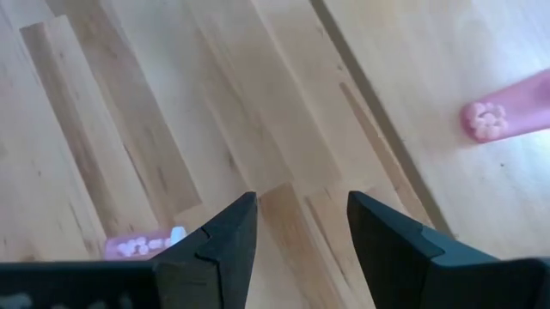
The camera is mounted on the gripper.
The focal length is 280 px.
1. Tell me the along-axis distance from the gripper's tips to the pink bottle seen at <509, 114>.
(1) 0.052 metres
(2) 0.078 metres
1
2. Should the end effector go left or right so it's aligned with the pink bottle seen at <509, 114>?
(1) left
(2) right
2
